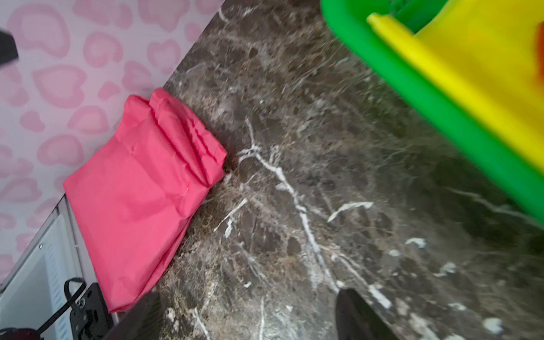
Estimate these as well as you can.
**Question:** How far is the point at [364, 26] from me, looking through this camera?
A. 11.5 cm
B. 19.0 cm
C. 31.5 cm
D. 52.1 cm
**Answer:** B

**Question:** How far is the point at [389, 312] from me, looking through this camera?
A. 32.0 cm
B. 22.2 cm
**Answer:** B

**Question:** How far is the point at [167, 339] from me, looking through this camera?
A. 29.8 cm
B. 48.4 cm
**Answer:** A

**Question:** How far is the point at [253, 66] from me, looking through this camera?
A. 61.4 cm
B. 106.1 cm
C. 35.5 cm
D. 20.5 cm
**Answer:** C

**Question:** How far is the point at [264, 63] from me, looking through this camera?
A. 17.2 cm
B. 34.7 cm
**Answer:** B

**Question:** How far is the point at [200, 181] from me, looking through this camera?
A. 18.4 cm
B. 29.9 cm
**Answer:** B

